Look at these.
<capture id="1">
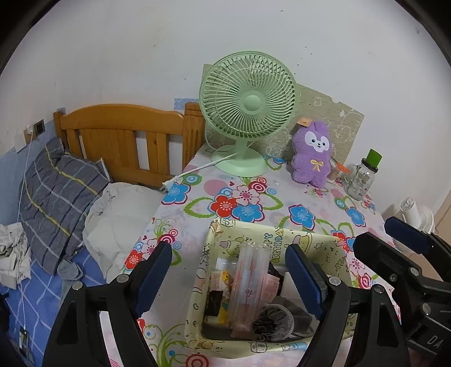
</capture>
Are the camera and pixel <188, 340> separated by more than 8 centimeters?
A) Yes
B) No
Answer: A) Yes
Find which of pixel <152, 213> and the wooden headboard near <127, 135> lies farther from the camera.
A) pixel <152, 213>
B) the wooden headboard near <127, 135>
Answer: B) the wooden headboard near <127, 135>
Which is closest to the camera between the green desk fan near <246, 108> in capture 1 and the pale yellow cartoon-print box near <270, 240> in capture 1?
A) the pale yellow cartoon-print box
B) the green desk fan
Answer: A) the pale yellow cartoon-print box
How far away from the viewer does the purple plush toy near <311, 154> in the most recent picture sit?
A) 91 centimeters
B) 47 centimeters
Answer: B) 47 centimeters
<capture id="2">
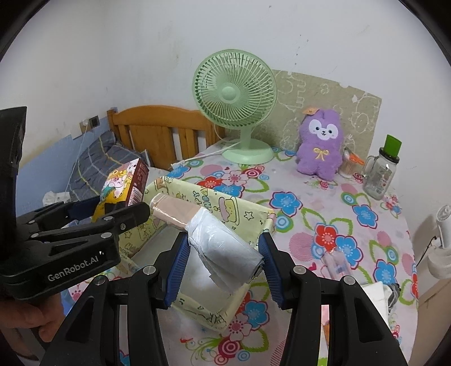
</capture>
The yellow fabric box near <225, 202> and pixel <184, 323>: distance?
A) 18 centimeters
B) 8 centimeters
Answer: A) 18 centimeters
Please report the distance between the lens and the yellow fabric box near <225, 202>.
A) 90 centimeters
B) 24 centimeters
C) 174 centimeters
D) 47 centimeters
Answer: B) 24 centimeters
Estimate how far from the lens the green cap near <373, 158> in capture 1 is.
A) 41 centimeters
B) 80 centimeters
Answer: A) 41 centimeters
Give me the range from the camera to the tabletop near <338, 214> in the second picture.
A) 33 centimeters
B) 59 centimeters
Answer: A) 33 centimeters
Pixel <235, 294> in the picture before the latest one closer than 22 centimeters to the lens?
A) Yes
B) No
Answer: A) Yes
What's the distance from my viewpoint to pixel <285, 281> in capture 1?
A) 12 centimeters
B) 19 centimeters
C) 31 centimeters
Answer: B) 19 centimeters
